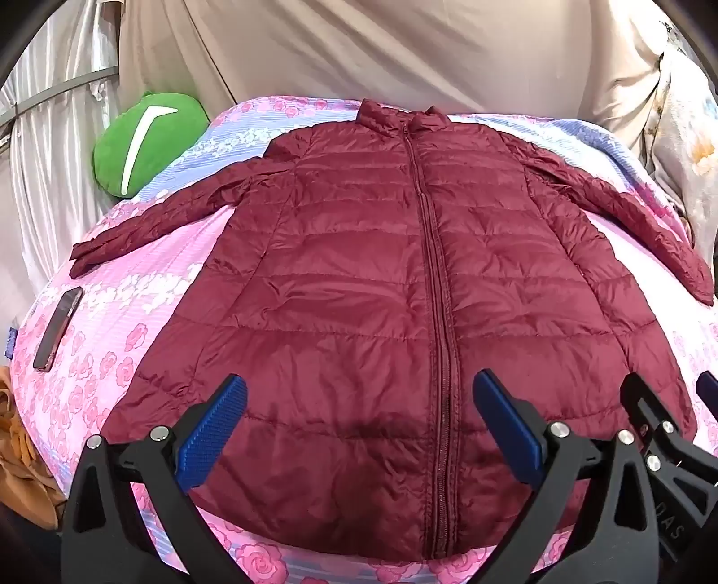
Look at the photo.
**Question:** How far off is the surface at <443, 272> from the green cushion at pixel <144, 144>? Reply in plain English.
**Answer:** 31.3 in

**Question:** Could you estimate how much farther the green cushion at pixel <144, 144> is from the camera than the surface at <386, 522>? Reply in plain English.
**Answer:** Approximately 14.7 in.

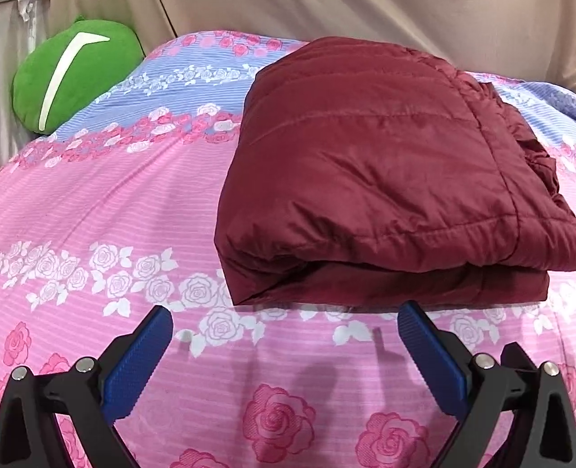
**Question:** How far off is the surface at <338, 290> from the green plush cushion at pixel <73, 75>? Reply in plain English.
**Answer:** 28.5 in

**Question:** Could you estimate how much farther the surface at <296, 152> is from the camera than the surface at <430, 348>? Reply in plain English.
**Answer:** Approximately 1.8 in.

